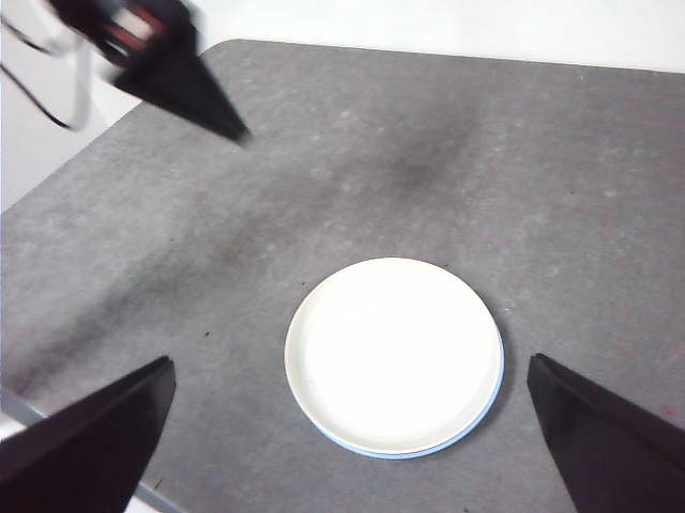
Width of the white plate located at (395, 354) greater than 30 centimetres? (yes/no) no
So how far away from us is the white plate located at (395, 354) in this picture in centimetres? 47.8 centimetres
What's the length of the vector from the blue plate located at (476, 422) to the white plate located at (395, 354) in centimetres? 10.4 centimetres
